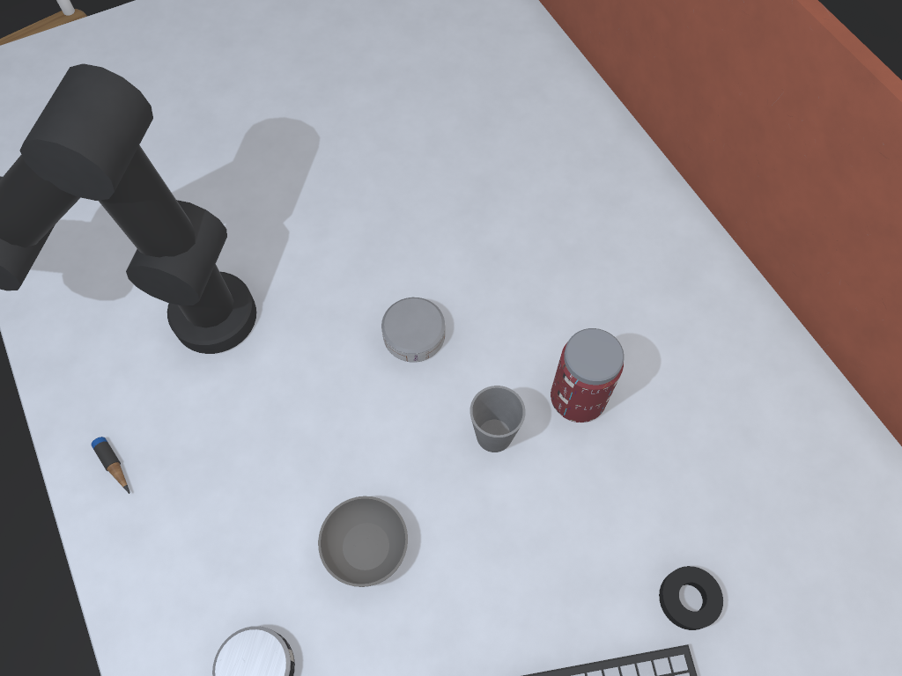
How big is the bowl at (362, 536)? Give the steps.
Physical size ≈ 10.3 cm
Edges: (362, 496), (362, 586)
Size in pixels = 586 - 496 = 90 px
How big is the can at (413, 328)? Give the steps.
Physical size ≈ 8.8 cm
Edges: (413, 297), (413, 361)
Size in pixels = 361 - 297 = 64 px
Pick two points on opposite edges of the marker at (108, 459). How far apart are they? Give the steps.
Physical size ≈ 8.3 cm
Edges: (96, 438), (129, 492)
Size in pixels = √((129 - 96)² + (492 - 438)²) = 63 px
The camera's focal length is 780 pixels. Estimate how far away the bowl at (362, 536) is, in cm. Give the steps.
Distance = focal length × physical size / size in pixels = 780 × 10.3 / 90 = 89.3 cm
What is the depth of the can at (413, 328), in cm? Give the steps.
Distance = focal length × physical size / size in pixels = 780 × 8.8 / 64 = 107.3 cm
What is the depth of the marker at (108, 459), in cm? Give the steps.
Distance = focal length × physical size / size in pixels = 780 × 8.3 / 63 = 102.8 cm
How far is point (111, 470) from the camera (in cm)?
96.9
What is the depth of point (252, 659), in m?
0.853
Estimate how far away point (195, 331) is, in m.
1.033
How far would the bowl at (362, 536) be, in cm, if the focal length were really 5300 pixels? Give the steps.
Distance = focal length × physical size / size in pixels = 5300 × 10.3 / 90 = 606.6 cm
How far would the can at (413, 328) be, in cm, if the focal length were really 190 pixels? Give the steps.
Distance = focal length × physical size / size in pixels = 190 × 8.8 / 64 = 26.1 cm
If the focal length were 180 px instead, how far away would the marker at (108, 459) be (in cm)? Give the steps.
Distance = focal length × physical size / size in pixels = 180 × 8.3 / 63 = 23.7 cm
